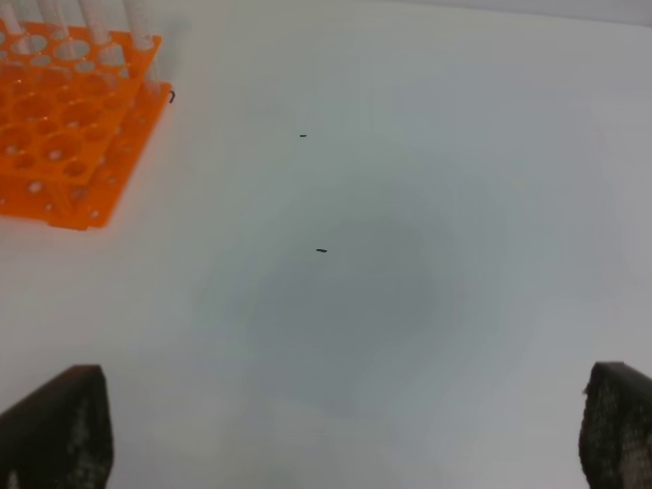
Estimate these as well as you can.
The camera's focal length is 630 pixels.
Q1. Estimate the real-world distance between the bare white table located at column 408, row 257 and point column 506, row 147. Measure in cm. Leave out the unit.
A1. 14.9

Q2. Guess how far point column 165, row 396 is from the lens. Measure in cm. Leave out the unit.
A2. 38.9

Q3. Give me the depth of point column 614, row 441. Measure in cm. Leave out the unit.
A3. 10.9

